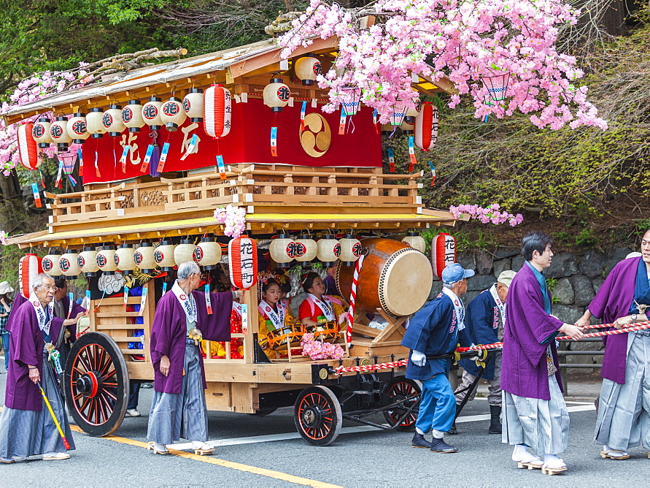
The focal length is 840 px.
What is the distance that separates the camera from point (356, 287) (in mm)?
9450

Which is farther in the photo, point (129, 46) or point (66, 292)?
point (129, 46)

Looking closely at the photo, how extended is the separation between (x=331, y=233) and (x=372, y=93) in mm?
1743

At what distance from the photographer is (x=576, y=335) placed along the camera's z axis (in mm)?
6864

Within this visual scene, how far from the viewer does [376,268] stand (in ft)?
30.5

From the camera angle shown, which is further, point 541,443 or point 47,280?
point 47,280

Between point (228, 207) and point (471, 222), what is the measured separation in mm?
7692

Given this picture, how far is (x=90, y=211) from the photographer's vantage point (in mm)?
11310

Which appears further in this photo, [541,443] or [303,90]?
[303,90]

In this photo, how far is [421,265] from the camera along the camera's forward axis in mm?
9459

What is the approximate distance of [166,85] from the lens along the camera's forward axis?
9.77 meters

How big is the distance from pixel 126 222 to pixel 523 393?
560 cm

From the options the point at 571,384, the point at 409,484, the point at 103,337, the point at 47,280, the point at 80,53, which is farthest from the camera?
the point at 80,53

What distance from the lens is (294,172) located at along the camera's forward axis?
9.50 m

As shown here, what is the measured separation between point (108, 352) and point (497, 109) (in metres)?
5.40

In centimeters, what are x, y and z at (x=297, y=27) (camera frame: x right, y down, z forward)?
(-30, -236, 924)

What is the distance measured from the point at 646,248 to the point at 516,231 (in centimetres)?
762

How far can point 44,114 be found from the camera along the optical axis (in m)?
11.3

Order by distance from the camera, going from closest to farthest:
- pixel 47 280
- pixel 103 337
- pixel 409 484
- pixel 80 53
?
1. pixel 409 484
2. pixel 47 280
3. pixel 103 337
4. pixel 80 53

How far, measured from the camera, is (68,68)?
1821 cm

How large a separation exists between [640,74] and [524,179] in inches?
129

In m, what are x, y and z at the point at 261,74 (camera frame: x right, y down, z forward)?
(-0.71, -1.91, 9.51)

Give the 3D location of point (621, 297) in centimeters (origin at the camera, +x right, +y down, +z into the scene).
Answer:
(264, 48, 748)
